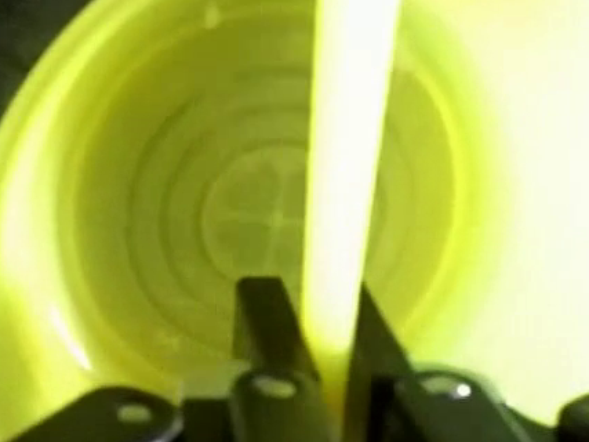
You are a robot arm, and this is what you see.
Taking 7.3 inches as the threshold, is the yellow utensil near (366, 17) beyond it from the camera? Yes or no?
no
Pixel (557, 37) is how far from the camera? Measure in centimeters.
Pixel (557, 37) sits about 17.5 centimeters away.
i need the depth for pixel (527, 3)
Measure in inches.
I'd estimate 6.8 inches.
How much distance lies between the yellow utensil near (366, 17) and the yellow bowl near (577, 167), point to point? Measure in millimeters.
roughly 77 millimeters
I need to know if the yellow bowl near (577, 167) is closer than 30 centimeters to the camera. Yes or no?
yes
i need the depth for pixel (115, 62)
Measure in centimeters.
It's roughly 17.7 centimeters from the lens.
